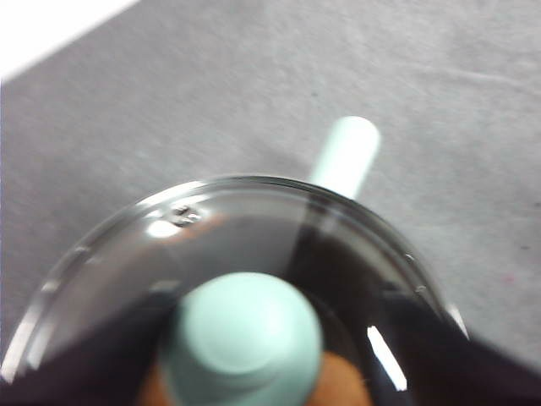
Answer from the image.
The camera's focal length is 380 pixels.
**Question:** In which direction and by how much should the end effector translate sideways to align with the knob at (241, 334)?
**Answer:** 1.1cm to the left

